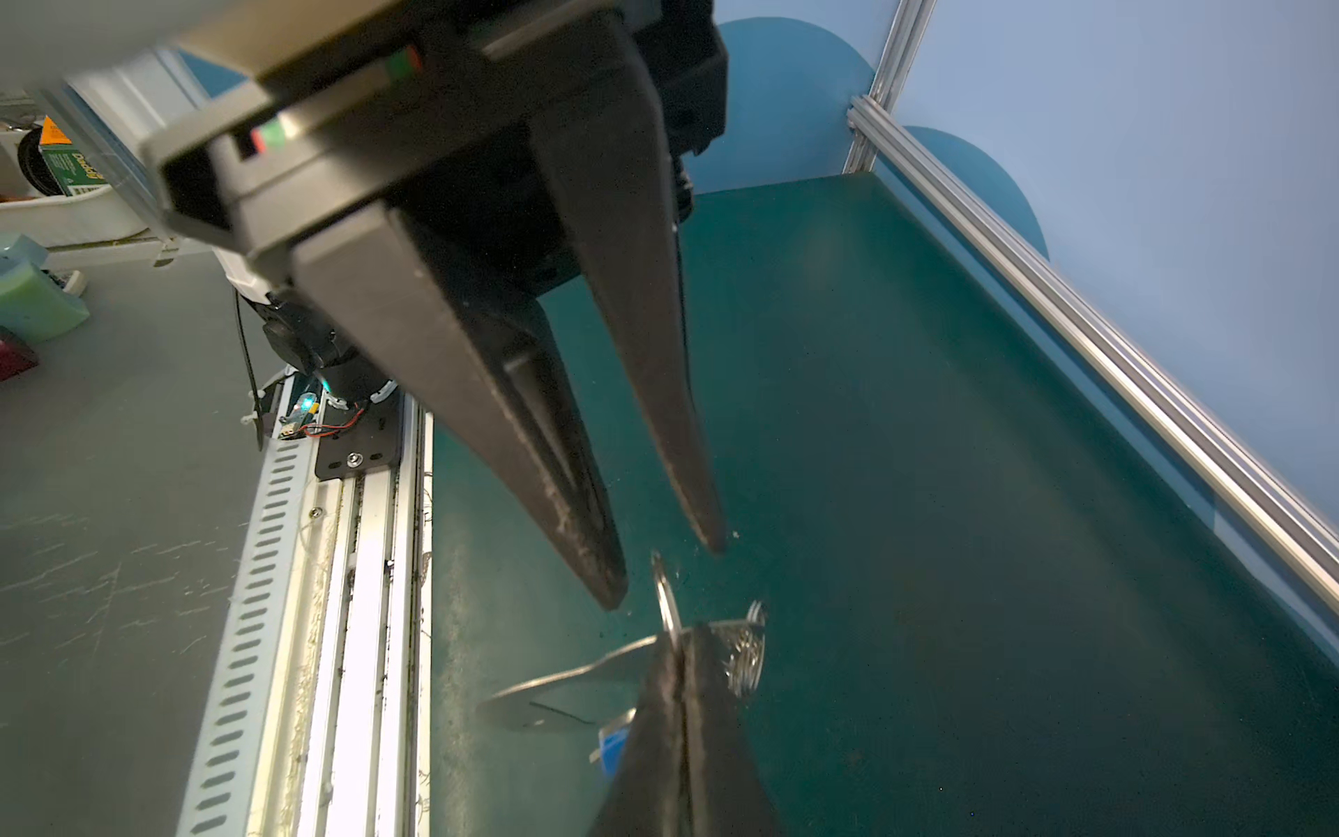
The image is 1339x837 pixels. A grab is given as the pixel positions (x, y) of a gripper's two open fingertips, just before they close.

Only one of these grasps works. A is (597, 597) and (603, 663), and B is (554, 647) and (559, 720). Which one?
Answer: B

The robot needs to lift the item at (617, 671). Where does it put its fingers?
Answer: [[600, 626], [603, 718]]

